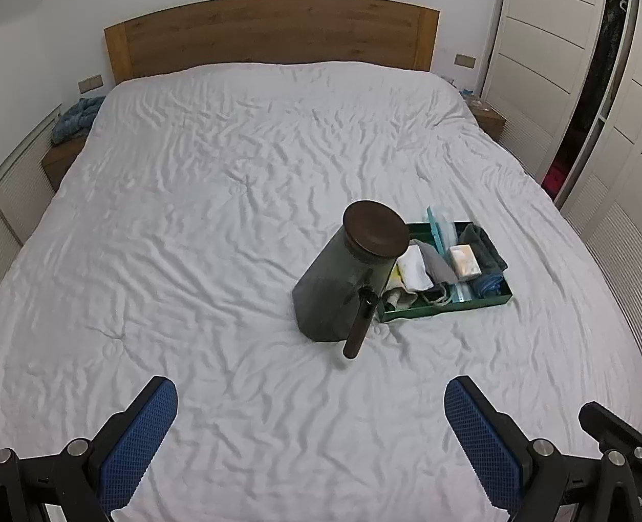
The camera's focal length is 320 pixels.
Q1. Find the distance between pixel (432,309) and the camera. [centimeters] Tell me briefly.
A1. Looks like 54.7 cm.

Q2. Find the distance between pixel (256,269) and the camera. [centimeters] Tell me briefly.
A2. Looks like 59.2 cm.

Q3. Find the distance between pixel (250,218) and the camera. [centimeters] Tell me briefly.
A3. Looks like 68.1 cm.

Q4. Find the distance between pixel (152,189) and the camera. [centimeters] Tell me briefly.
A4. Looks like 74.8 cm.

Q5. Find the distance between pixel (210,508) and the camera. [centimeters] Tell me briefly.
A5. Looks like 31.7 cm.

